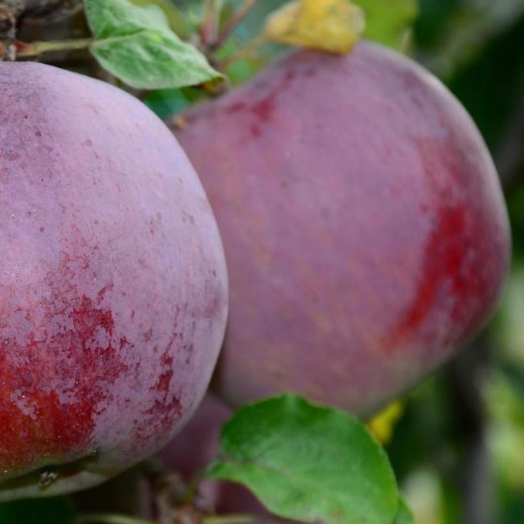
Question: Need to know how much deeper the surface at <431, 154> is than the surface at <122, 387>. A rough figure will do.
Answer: 6 cm

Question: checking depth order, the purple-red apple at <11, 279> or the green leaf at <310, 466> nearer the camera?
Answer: the purple-red apple

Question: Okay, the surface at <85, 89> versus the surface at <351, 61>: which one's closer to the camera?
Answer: the surface at <85, 89>

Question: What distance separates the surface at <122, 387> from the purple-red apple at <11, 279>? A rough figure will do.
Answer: 3 cm

